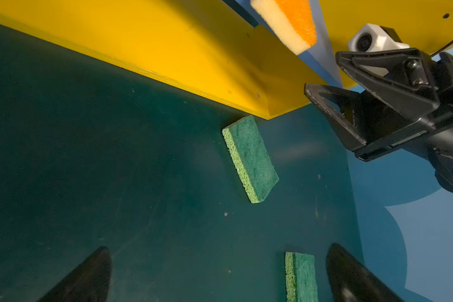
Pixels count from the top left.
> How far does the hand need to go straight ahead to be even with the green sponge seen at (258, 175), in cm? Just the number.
19.8
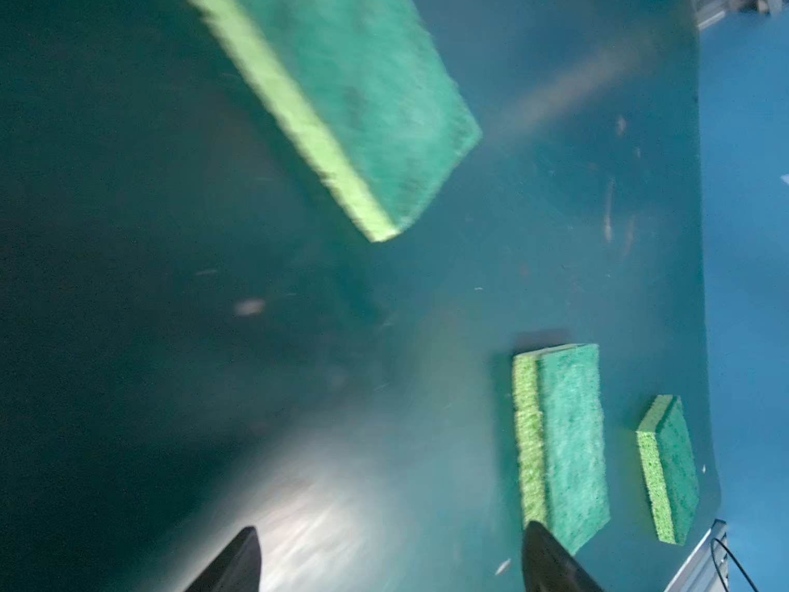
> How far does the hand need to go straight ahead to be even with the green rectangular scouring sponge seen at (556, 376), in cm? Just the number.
11.1
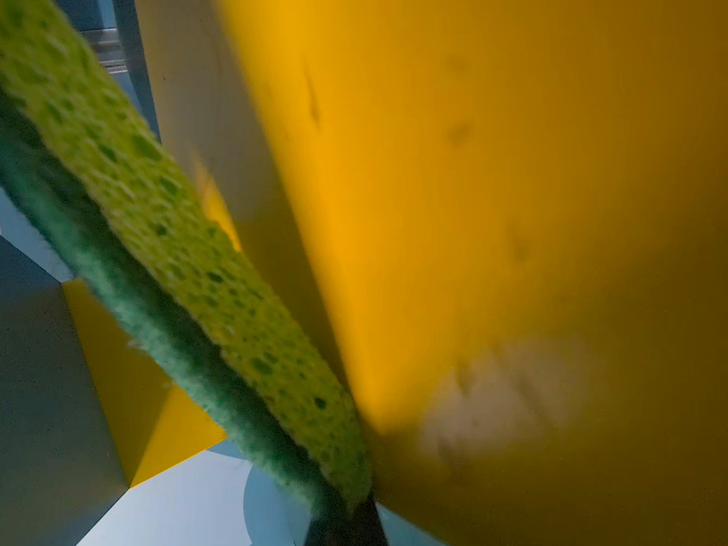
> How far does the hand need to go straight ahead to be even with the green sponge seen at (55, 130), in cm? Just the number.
1.1
